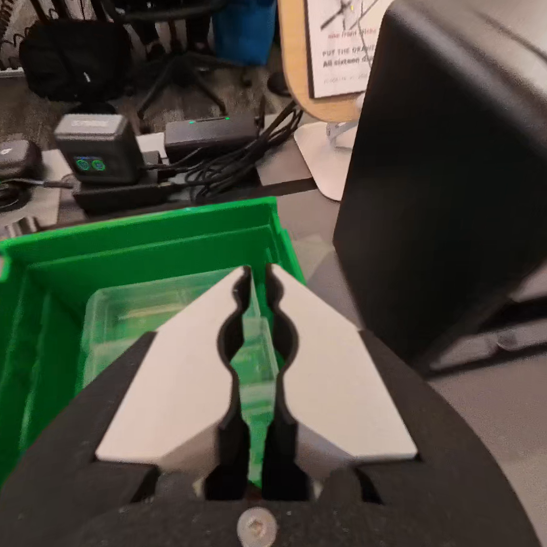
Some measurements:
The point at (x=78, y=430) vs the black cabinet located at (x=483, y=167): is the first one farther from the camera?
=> no
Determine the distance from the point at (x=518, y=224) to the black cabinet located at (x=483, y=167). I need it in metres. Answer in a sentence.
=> A string stretched from the point at (x=518, y=224) to the black cabinet located at (x=483, y=167) would measure 0.030 m.
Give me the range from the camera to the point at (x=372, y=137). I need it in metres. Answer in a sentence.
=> Measured from the camera, the point at (x=372, y=137) is 0.235 m away.
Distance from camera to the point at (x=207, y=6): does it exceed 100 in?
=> no
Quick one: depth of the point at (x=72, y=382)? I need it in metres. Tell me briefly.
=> The point at (x=72, y=382) sits 0.268 m from the camera.
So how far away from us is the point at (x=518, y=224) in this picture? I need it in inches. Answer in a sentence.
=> The camera is separated from the point at (x=518, y=224) by 5.2 in.
